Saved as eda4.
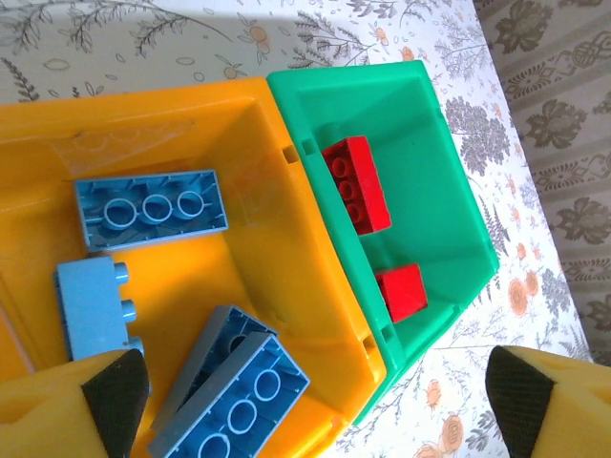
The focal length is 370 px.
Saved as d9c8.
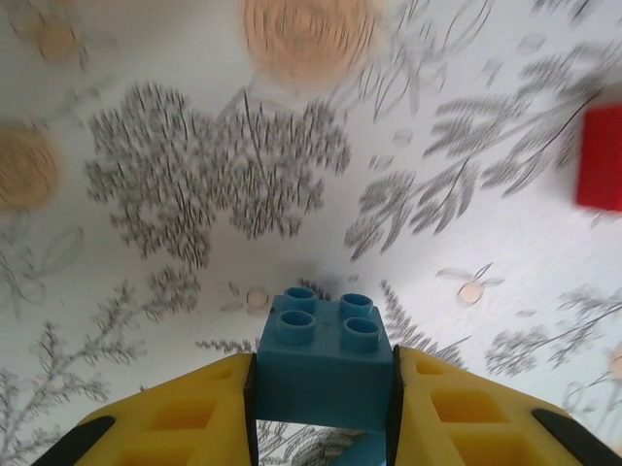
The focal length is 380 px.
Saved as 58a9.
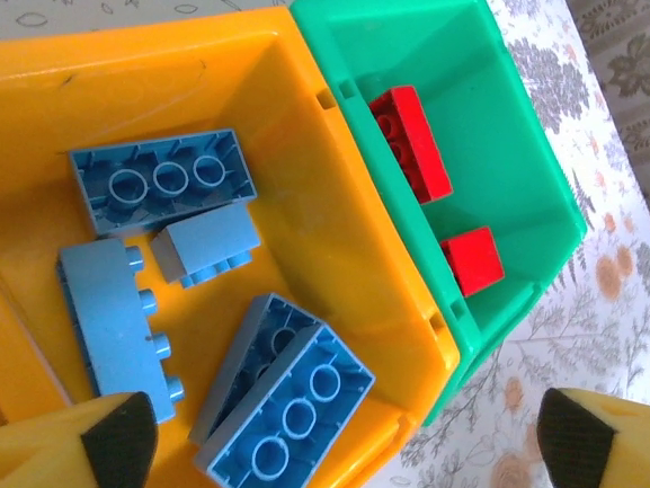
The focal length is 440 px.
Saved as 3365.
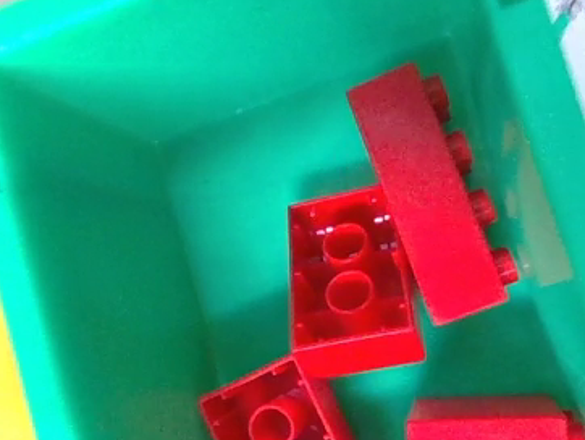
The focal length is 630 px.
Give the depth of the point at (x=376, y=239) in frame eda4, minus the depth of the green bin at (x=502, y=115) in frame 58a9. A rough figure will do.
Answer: 6 cm
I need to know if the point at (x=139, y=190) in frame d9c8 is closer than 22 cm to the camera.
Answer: Yes
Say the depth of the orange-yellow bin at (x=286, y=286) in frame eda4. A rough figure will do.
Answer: ~18 cm
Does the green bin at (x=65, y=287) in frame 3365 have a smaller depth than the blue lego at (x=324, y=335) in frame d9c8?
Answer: No
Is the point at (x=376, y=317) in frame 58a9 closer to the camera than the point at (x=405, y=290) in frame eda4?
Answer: Yes
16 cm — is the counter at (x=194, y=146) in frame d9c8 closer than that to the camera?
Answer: Yes
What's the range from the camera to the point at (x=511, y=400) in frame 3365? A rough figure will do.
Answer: ~16 cm
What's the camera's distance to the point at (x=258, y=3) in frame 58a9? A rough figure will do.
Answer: ~24 cm
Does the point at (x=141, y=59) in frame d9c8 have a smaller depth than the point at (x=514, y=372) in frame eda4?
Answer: No
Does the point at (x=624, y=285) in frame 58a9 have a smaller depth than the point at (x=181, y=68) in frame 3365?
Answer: No
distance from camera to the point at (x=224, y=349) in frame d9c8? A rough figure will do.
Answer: ~13 cm
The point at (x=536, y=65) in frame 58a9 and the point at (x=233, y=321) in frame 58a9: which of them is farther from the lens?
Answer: The point at (x=536, y=65) in frame 58a9
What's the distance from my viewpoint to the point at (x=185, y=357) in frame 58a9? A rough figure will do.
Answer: ~18 cm
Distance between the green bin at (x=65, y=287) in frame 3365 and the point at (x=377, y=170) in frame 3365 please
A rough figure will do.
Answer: ~8 cm
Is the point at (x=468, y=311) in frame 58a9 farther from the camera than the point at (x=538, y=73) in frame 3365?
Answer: Yes
